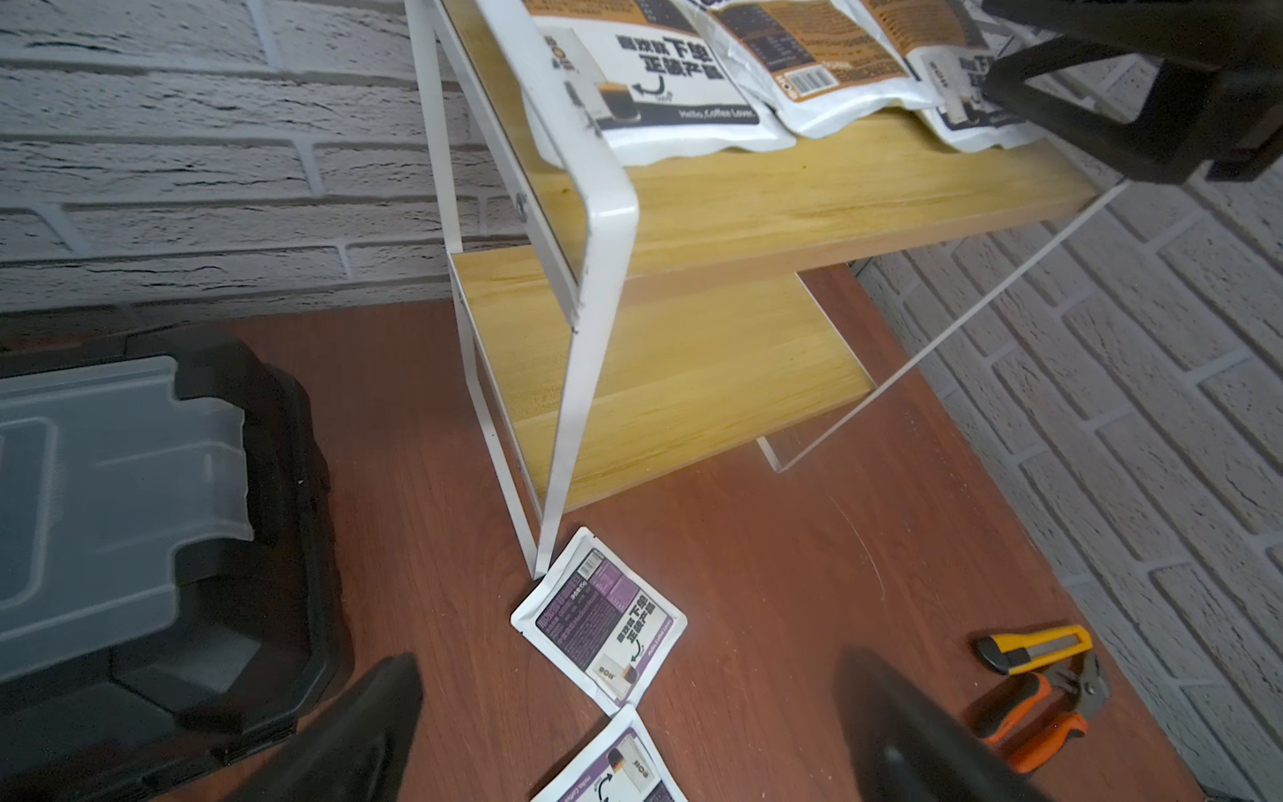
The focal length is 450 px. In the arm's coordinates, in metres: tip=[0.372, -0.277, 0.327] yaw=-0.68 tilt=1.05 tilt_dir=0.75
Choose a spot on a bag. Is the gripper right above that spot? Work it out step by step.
Bag: pixel (808, 54)
Where the gripper would land: (538, 700)
Error right in the image: about 0.061 m
Error up in the image: about 0.196 m
Image right, in the arm's axes = (cos(yaw), sin(yaw)) = (cos(-0.68), sin(-0.68)) = (0.778, -0.629)
Image up, in the arm's axes = (-sin(yaw), cos(yaw)) = (0.629, 0.778)
Move = error right * image right + error up * image up = 0.061 * (0.778, -0.629) + 0.196 * (0.629, 0.778) = (0.171, 0.114) m
Target = tip + move = (0.372, -0.277) + (0.171, 0.114) = (0.543, -0.163) m
Distance to move = sqrt(0.171^2 + 0.114^2) = 0.206 m
Lined up (within 0.02 m)? 0.206 >= 0.02, so no
